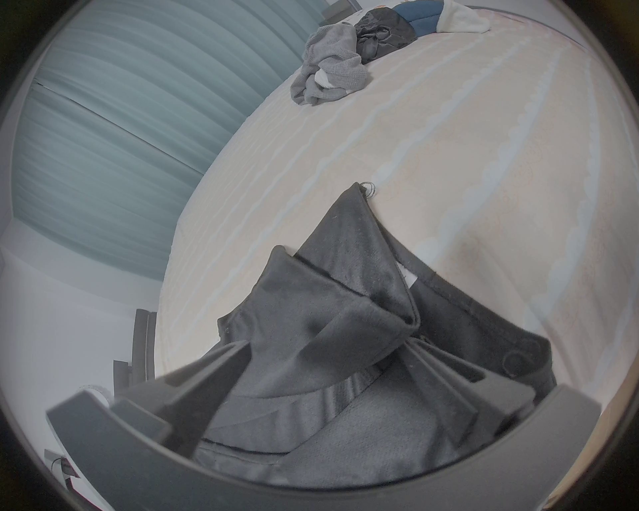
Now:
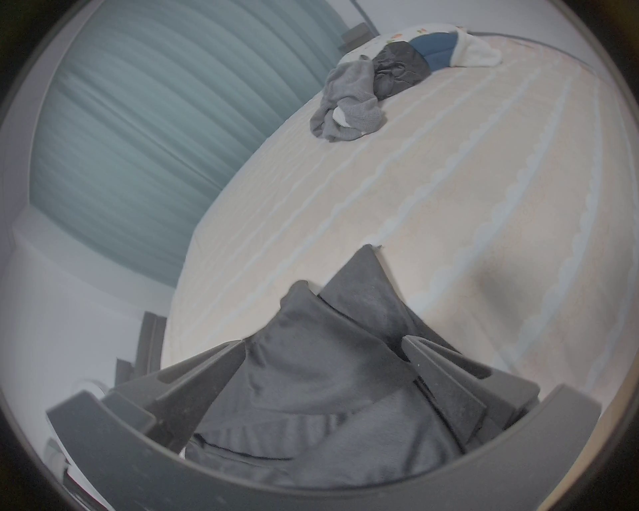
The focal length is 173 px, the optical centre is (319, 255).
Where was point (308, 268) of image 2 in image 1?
[293, 231]
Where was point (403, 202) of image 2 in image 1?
[397, 147]
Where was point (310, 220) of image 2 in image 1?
[293, 180]
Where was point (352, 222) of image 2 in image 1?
[340, 174]
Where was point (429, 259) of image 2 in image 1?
[435, 201]
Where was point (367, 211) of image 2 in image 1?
[357, 161]
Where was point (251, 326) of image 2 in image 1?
[234, 305]
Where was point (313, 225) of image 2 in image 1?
[297, 185]
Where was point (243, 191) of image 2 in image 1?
[223, 170]
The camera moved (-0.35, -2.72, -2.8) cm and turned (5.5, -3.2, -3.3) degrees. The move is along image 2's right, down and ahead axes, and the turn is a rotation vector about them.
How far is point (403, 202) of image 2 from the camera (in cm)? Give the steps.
In image 1: (397, 147)
Lens distortion: too large to triangulate
Depth ≈ 17.3 cm
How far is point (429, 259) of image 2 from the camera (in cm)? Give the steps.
In image 1: (435, 201)
Lens distortion: too large to triangulate
Depth ≈ 13.4 cm
